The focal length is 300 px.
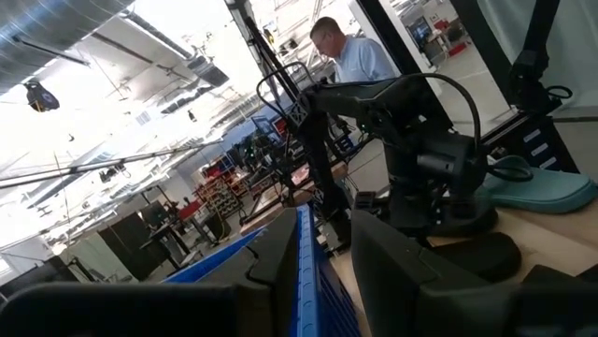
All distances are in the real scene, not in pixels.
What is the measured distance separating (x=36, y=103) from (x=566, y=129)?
5414 mm

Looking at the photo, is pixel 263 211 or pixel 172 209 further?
pixel 172 209

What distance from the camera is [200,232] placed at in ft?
19.479

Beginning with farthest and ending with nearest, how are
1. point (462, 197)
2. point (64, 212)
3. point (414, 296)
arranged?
point (64, 212) > point (462, 197) > point (414, 296)

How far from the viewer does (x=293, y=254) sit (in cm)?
8.7

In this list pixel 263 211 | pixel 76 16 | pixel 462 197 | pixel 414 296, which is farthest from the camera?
pixel 76 16

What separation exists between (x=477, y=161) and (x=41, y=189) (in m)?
6.388

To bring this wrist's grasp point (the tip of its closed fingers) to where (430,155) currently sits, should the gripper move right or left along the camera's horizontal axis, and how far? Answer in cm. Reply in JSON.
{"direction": "right", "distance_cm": 17.6}

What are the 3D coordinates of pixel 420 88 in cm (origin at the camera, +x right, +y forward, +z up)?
(16.7, 42.5, 11.7)

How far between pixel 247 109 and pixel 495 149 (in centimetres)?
540.6

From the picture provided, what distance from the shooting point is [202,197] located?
592.4 cm

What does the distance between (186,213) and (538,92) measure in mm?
5988

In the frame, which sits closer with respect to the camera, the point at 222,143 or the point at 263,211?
the point at 263,211

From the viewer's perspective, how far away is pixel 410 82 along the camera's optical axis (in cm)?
43.0

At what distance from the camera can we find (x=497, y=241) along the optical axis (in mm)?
476

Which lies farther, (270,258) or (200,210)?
(200,210)

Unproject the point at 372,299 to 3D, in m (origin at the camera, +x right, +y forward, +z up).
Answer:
(0.020, 0.084, -0.036)

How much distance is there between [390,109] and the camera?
1.474 ft

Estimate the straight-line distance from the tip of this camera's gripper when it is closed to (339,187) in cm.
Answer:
69.7

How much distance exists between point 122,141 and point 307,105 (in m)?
5.923

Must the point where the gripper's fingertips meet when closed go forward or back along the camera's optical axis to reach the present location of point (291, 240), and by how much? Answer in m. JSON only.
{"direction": "back", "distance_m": 0.030}

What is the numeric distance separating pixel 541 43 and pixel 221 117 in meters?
5.577

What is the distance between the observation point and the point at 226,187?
5.887 metres

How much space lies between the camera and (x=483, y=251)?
47.7cm

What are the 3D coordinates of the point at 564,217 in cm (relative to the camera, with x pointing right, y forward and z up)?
(40.4, 45.8, -7.1)

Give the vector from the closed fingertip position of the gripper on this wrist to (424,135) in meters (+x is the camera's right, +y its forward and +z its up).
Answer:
(0.170, 0.331, 0.072)

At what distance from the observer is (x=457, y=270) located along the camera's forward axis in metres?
0.063
